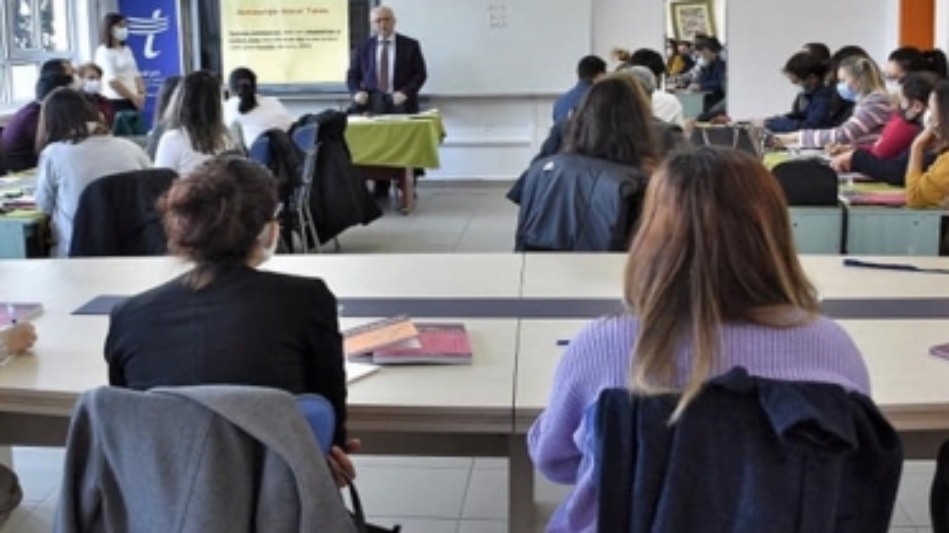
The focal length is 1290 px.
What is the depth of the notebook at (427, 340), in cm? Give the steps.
Edge pixels: (369, 354), (472, 353)
Real size ≈ 20.0 cm
Size in the image = √((472 - 369)² + (354 - 353)²) = 103 px
Distance from the camera = focal length × real size / size in the image = 1290 × 20.0 / 103 = 250.5 cm
